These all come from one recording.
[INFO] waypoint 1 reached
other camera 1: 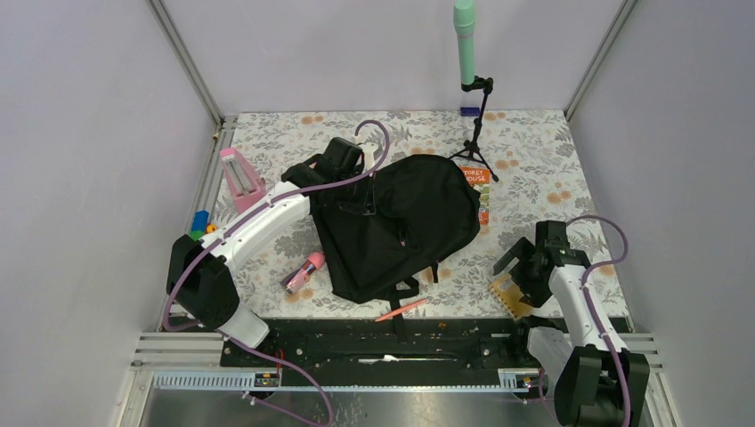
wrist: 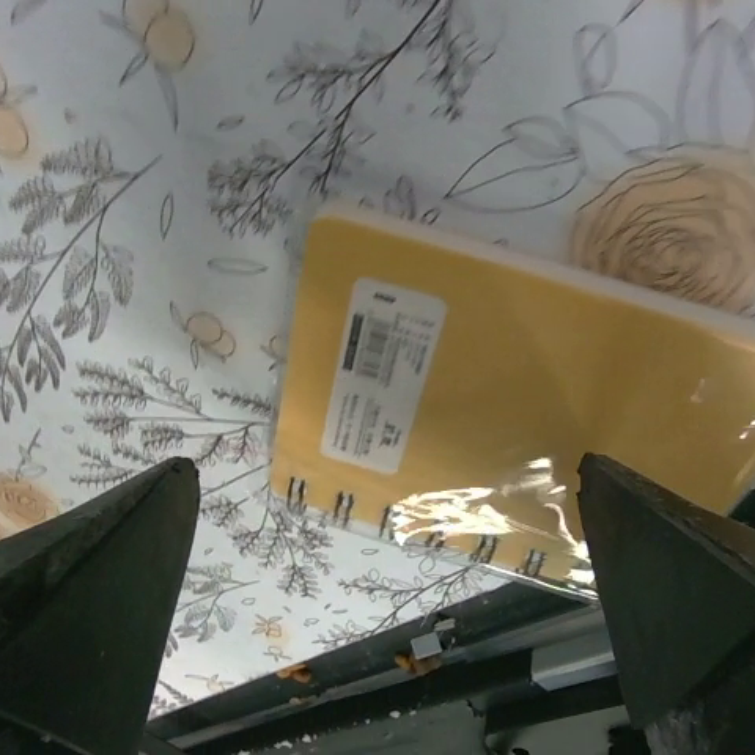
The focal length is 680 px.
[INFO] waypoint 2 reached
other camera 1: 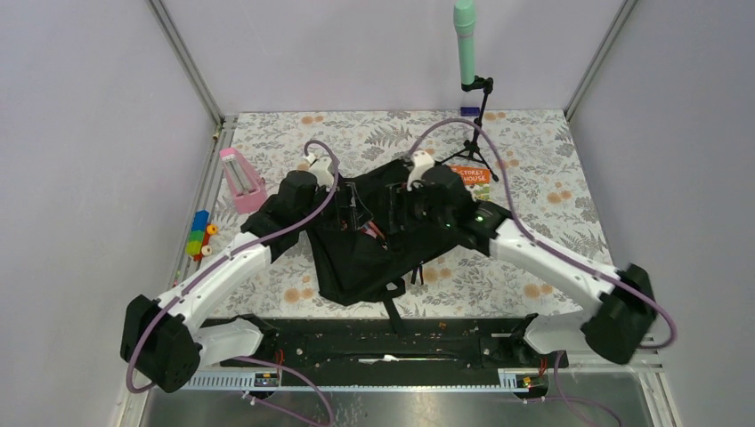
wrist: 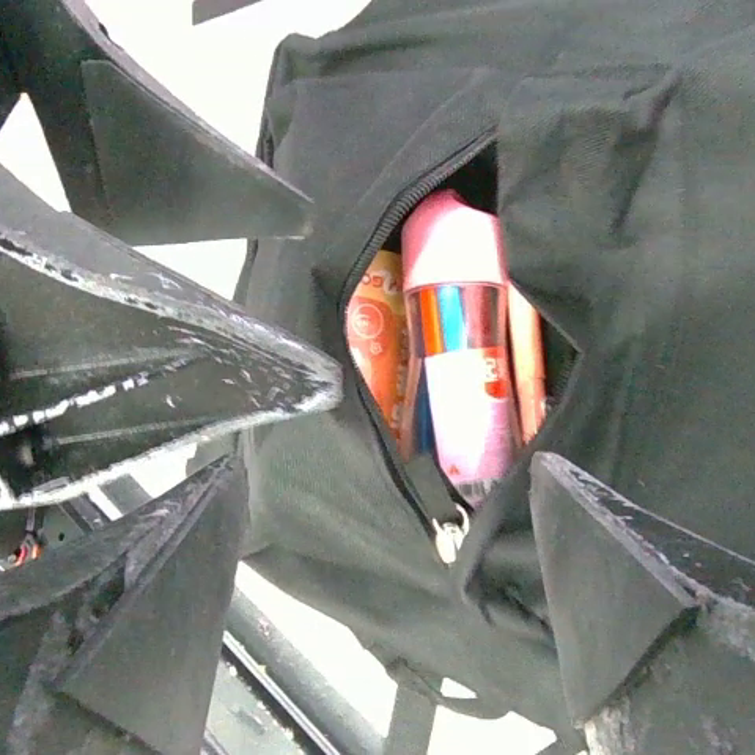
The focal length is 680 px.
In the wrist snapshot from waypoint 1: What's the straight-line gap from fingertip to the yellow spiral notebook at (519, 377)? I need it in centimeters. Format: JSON {"answer_cm": 3.5}
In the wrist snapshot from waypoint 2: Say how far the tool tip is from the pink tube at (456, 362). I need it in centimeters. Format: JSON {"answer_cm": 11.6}
